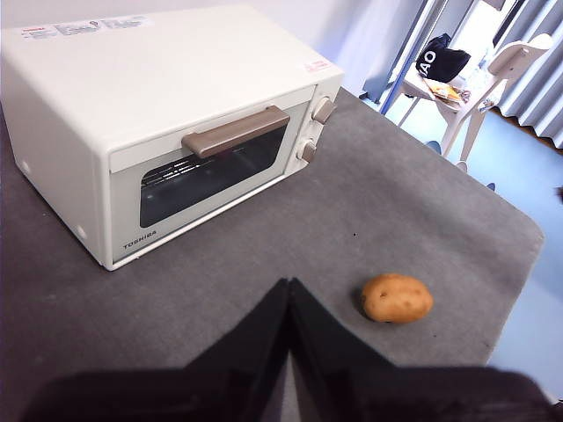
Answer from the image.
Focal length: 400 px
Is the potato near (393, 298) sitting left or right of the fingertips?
Right.
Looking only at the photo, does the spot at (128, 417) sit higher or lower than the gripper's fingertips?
In the photo, the spot at (128, 417) appears lower than the gripper's fingertips.
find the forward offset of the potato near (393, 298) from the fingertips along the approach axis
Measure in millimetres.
The potato near (393, 298): 328 mm.
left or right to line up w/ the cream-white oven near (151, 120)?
The cream-white oven near (151, 120)? left.
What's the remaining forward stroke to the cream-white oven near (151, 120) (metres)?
0.269 m ahead.
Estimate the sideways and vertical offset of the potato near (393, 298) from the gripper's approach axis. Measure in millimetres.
Move 132 mm right and 208 mm down.
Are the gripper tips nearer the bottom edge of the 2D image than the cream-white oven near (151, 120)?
Yes.
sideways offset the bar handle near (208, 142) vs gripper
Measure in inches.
That's 3.1 in left.
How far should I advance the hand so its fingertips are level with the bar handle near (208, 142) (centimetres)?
28.2 cm forward.
